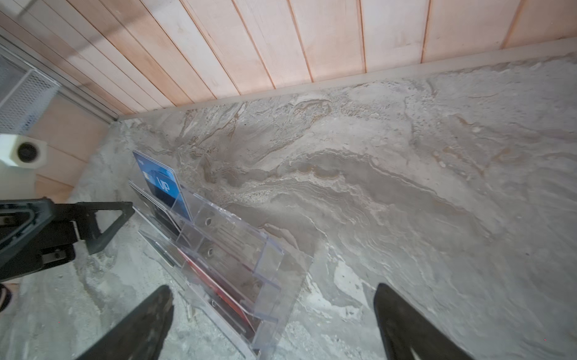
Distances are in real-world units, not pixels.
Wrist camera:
Input: how far the spot at pixel (285, 215) from the spot at pixel (119, 97)
Tell me briefly.
Output: Just about 57.0 cm.
Input: Could you work out the distance between the spot at pixel (335, 111) and the spot at pixel (358, 133)? Answer in a sentence.
Output: That's roughly 4.5 cm.
Input: How far away from the viewer does the spot at pixel (429, 287) sit? Answer in a sentence.
Output: It's about 17.0 cm away.
Input: If I'm looking through this camera, how far away is the spot at pixel (335, 111)? Answer in a sentence.
Output: I'd estimate 26.8 cm.
Input: The spot at pixel (311, 246) is how far from the spot at pixel (429, 287)? Answer in a sentence.
Output: They're about 9.7 cm apart.
Input: How far is the spot at pixel (374, 195) from where the picture was taken? Tell me briefly.
Output: Roughly 21.1 cm from the viewpoint.
Input: Which is nearest the camera out of the spot at pixel (358, 133) and the spot at pixel (119, 97)? Tell me briefly.
Output: The spot at pixel (358, 133), by the look of it.
